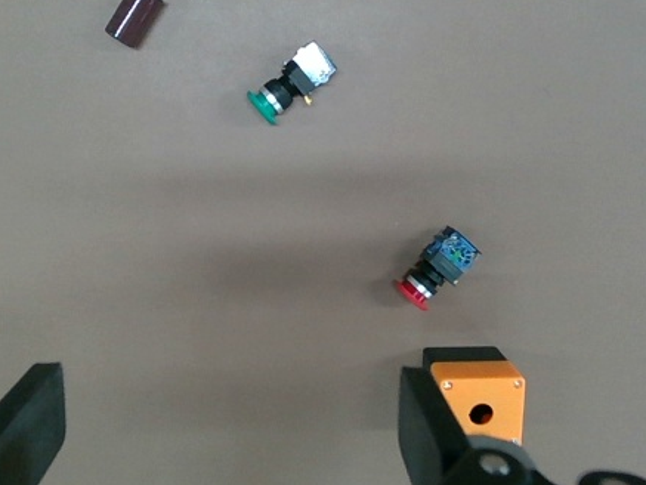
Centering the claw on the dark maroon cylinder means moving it 4.0 inches left and 6.5 inches up.
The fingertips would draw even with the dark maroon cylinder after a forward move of 14.0 inches.
